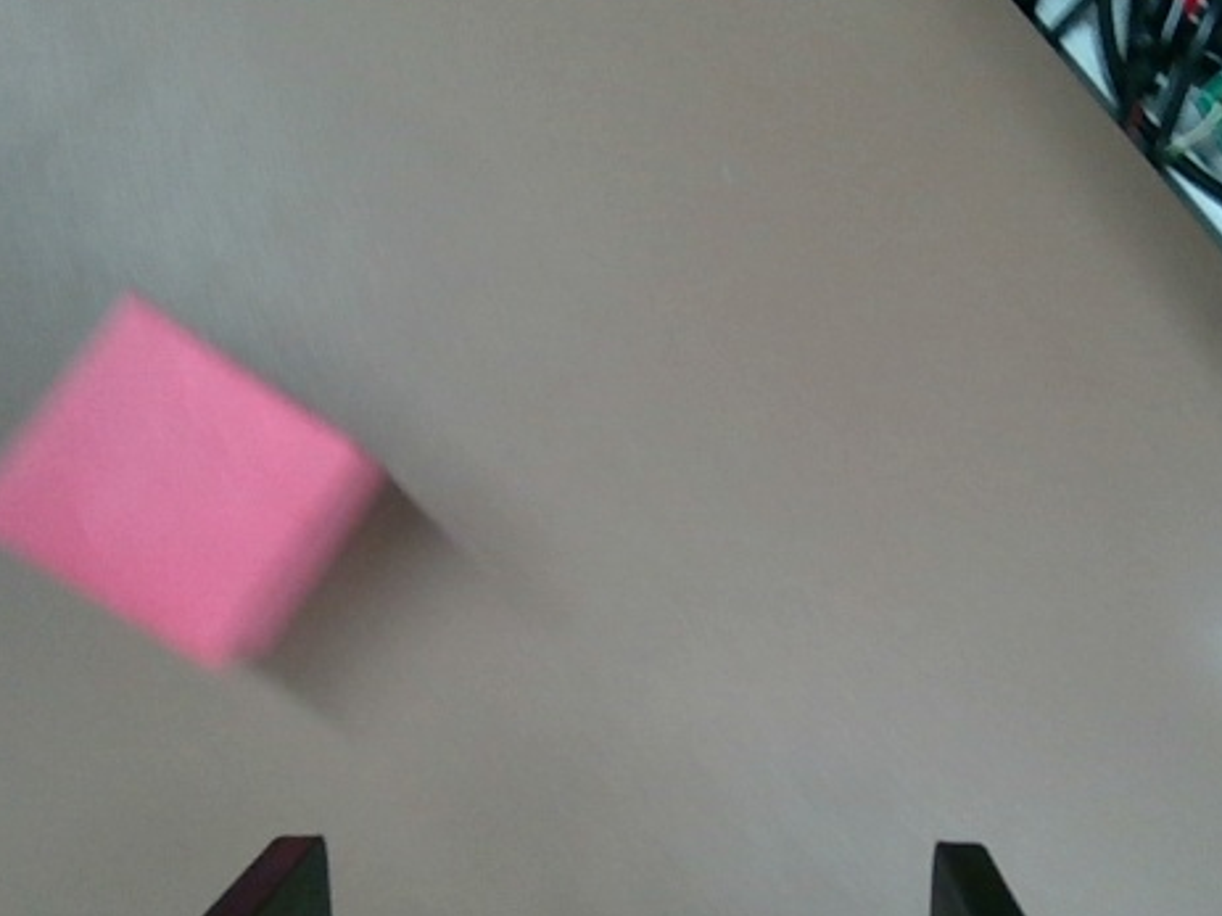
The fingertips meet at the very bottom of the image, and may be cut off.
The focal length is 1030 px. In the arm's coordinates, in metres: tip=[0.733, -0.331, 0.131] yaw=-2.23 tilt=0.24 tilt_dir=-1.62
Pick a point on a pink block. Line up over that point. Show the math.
Pink block: pixel (167, 481)
Spot straight below the gripper: (567, 759)
Offset right in the image ≈ -0.092 m
Offset up in the image ≈ 0.077 m
Image right, in the arm's axes = (cos(yaw), sin(yaw)) = (cos(-2.23), sin(-2.23)) = (-0.612, -0.790)
Image up, in the arm's axes = (-sin(yaw), cos(yaw)) = (0.790, -0.612)
Move = offset right × image right + offset up × image up = -0.092 × (-0.612, -0.790) + 0.077 × (0.790, -0.612) = (0.117, 0.026) m
Target = tip + move = (0.733, -0.331) + (0.117, 0.026) = (0.850, -0.305) m
Length of the move = √(0.117² + 0.026²) = 0.120 m
Lined up already (within 0.02 m)? 0.120 ≥ 0.02, so no
